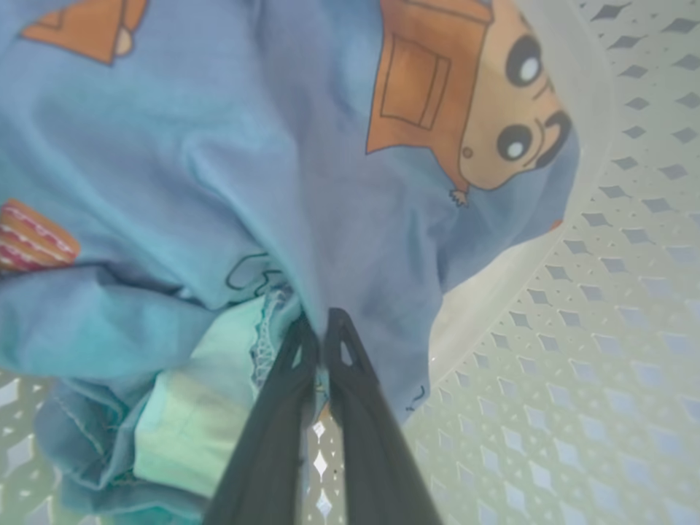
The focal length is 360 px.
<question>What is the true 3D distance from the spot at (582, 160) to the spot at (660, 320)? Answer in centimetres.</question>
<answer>Estimated: 5.9 cm.</answer>
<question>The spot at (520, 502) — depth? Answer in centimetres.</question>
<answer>Close to 12.0 cm.</answer>
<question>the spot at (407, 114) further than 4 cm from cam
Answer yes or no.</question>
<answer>yes</answer>
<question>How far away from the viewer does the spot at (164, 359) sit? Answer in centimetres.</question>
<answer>The camera is 8.2 cm from the spot at (164, 359).</answer>
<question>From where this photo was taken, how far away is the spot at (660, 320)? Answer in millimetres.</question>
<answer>The spot at (660, 320) sits about 109 mm away.</answer>
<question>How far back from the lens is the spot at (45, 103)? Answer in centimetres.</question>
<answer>I'd say 5.7 cm.</answer>
